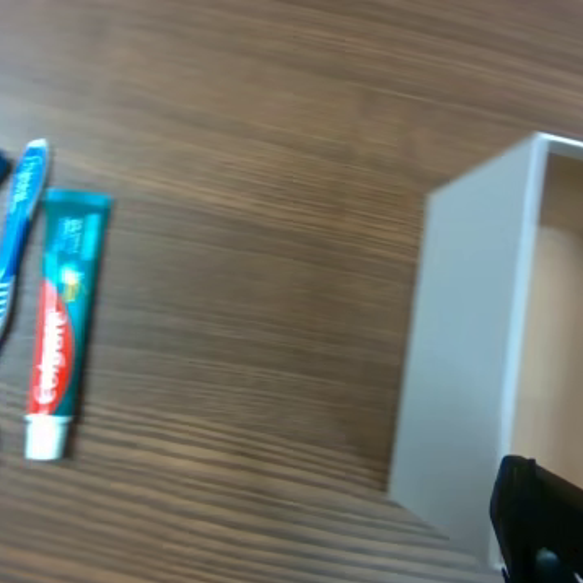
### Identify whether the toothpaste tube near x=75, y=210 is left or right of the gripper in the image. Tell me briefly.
That's left.

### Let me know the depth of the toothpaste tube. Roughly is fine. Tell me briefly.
It's about 11in away.

